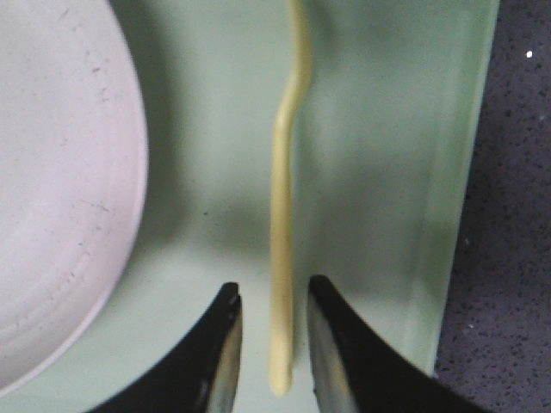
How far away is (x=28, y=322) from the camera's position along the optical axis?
6.32 inches

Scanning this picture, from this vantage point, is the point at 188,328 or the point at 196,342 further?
the point at 188,328

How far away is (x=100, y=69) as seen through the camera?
0.498 feet

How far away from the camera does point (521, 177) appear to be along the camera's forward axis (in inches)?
6.76

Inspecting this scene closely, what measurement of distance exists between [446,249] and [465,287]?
0.025 m

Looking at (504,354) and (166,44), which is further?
(504,354)

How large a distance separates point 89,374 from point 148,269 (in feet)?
0.164

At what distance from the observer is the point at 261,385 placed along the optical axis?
177 mm

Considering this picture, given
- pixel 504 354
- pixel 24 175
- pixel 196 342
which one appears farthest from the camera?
pixel 504 354

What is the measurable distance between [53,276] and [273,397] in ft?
0.329

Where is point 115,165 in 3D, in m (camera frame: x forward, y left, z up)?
(0.154, 0.057, 0.011)

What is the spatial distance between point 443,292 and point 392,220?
3.3 cm

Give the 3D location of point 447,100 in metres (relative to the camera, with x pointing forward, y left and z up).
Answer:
(0.164, -0.067, 0.037)

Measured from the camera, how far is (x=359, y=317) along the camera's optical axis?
0.298ft

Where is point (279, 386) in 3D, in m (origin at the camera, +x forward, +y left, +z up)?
(0.176, -0.003, -0.079)

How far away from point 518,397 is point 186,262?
0.500 ft

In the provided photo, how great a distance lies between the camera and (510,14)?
6.47 inches

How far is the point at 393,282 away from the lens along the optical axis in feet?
0.566

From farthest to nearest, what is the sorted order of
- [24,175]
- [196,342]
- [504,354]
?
[504,354]
[24,175]
[196,342]

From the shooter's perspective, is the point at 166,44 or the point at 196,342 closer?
the point at 196,342

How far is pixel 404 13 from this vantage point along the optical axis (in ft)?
0.527

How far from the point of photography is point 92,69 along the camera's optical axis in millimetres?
153

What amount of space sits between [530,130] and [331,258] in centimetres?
9.4
